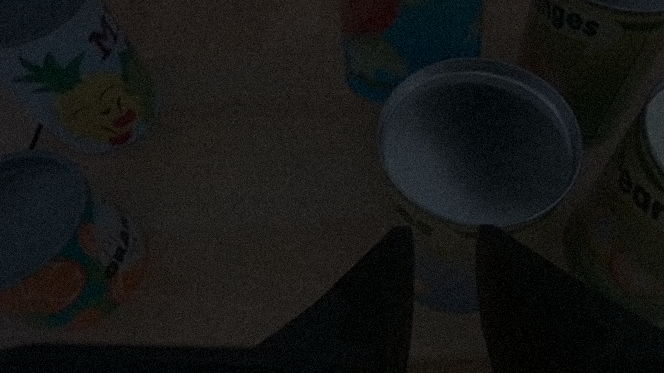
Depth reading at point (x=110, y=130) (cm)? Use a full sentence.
As far as I can tell, point (x=110, y=130) is 29.4 cm from the camera.
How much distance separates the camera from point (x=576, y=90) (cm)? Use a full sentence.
The picture puts point (x=576, y=90) at a depth of 22.7 cm.
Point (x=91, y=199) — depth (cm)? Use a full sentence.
Seen from the camera, point (x=91, y=199) lies at a depth of 22.7 cm.
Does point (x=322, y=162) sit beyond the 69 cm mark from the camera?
no
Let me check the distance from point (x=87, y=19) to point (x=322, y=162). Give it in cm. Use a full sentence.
A string stretched from point (x=87, y=19) to point (x=322, y=162) would measure 13.4 cm.
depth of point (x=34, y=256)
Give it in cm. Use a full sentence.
Seen from the camera, point (x=34, y=256) lies at a depth of 22.0 cm.
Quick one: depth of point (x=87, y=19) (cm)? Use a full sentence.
The depth at point (x=87, y=19) is 24.7 cm.
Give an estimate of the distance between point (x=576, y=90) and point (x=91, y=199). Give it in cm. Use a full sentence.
The 3D distance between point (x=576, y=90) and point (x=91, y=199) comes to 22.7 cm.
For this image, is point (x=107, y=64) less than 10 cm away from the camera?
no
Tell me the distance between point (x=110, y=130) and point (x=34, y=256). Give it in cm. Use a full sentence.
Between point (x=110, y=130) and point (x=34, y=256), the distance is 9.5 cm.
